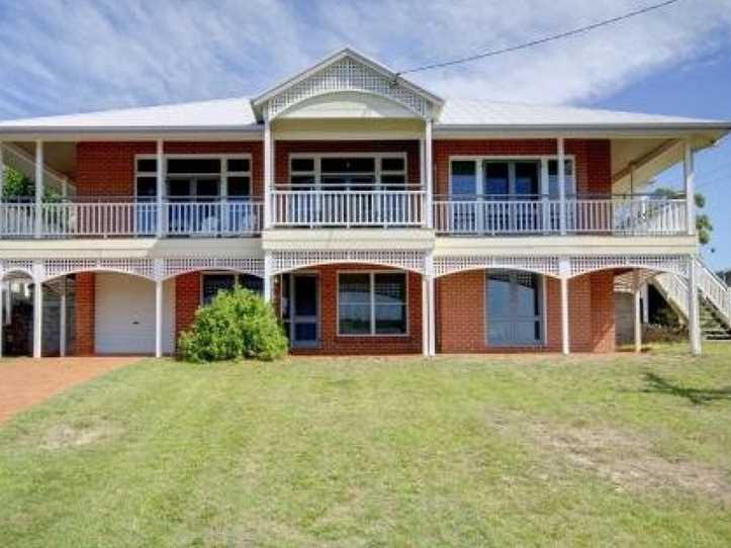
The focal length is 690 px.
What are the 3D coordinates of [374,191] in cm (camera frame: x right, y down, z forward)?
(20, -183, 1527)

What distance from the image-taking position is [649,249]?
15662 millimetres

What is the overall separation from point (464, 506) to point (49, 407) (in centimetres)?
628

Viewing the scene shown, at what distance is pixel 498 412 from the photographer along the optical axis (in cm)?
937

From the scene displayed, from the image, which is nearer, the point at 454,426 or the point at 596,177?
the point at 454,426

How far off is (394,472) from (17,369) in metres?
9.67

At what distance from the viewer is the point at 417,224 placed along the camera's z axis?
15526 mm

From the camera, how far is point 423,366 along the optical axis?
1349cm

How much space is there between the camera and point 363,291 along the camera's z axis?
56.9 ft

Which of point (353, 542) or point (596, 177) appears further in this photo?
point (596, 177)

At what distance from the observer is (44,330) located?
2048 centimetres

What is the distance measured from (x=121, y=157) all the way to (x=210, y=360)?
6454 mm

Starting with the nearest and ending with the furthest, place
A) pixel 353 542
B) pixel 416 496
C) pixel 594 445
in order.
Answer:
pixel 353 542
pixel 416 496
pixel 594 445

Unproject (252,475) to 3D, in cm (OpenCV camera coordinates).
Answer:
(-109, 194, 661)

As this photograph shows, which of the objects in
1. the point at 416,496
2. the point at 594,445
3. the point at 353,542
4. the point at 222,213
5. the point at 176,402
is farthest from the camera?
the point at 222,213

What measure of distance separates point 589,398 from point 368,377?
3732mm

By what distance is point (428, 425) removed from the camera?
28.1 ft

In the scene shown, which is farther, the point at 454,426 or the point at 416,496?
the point at 454,426

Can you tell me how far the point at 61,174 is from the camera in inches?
794

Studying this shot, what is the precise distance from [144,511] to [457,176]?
1329 centimetres

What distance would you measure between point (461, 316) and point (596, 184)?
4.77 metres

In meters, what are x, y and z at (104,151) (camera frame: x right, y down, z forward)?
(-6.53, -3.08, 17.18)

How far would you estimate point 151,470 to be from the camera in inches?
264
